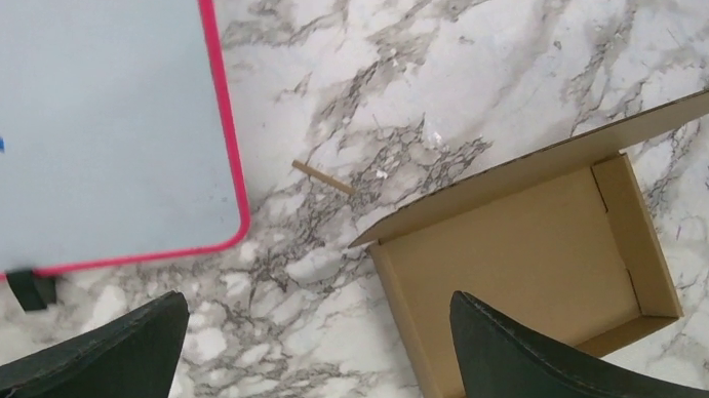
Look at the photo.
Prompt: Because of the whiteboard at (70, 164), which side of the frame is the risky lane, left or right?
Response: Left

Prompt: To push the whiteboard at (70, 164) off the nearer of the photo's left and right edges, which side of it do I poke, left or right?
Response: Right

